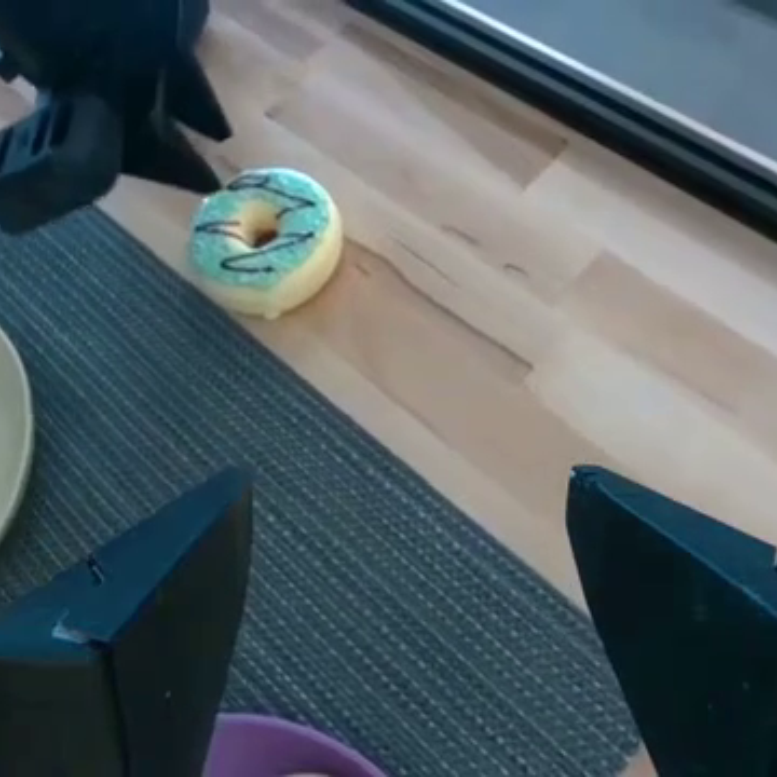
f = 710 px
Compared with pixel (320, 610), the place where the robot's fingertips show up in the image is higher.
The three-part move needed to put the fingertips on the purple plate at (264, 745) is 5 centimeters left, 19 centimeters down and 13 centimeters forward.
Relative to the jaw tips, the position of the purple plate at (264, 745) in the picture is lower.
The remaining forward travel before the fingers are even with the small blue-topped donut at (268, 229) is 28 centimeters.
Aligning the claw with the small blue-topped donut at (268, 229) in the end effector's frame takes 6 centimeters left and 0 centimeters up.
